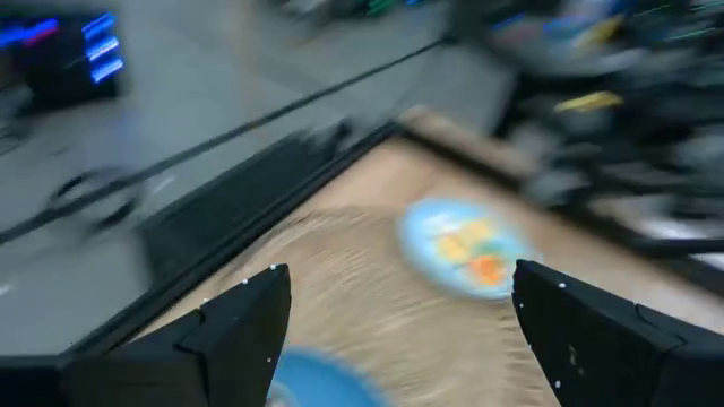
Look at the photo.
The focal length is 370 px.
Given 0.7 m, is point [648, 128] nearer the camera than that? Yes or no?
yes
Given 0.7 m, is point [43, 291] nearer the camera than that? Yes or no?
no
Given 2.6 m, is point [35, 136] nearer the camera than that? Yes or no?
yes
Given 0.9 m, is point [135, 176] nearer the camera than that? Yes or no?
no
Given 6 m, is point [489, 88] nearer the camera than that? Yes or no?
yes
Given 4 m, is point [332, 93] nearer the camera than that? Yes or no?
yes
